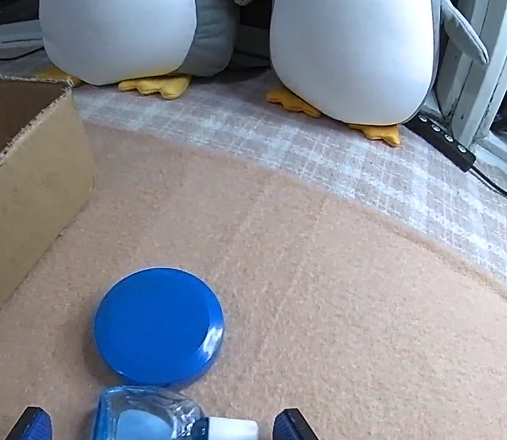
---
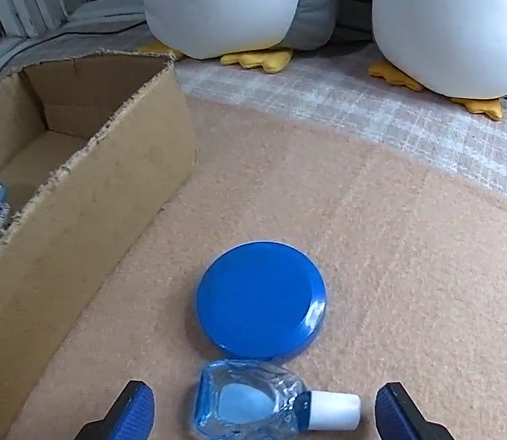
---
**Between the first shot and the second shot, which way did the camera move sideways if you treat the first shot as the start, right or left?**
left

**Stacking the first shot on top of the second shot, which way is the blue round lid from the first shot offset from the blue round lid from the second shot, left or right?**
left

